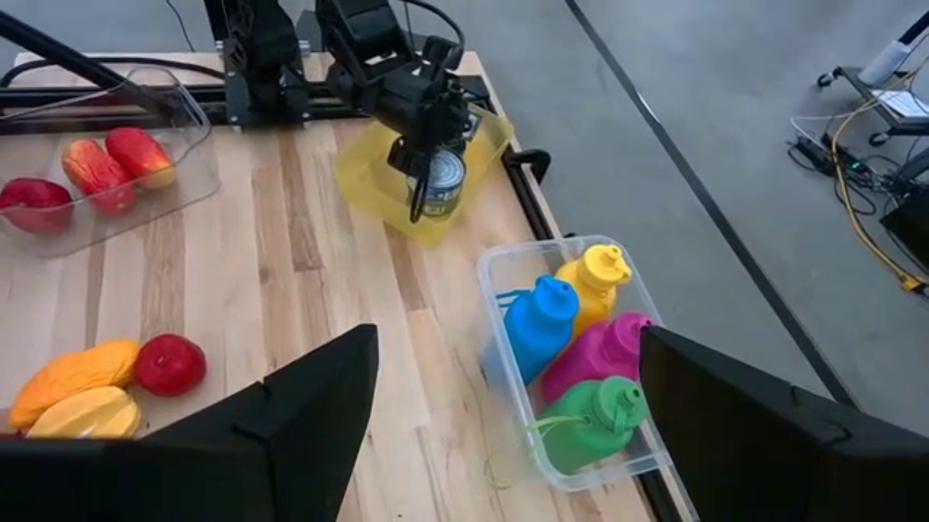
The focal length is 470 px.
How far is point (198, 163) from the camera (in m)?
0.618
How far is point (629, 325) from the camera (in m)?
0.461
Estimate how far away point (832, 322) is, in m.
1.949
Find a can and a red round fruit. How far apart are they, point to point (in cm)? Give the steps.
Can: at (446, 166), depth ≈ 70.1 cm
Red round fruit: at (169, 370), depth ≈ 48.3 cm
Gap in the image plane ≈ 37.6 cm
Depth gap = 70.1 − 48.3 = 21.8 cm
Straight-line distance = √(gap in the image plane² + depth gap²) = √(37.6² + 21.8²) = 43.5 cm
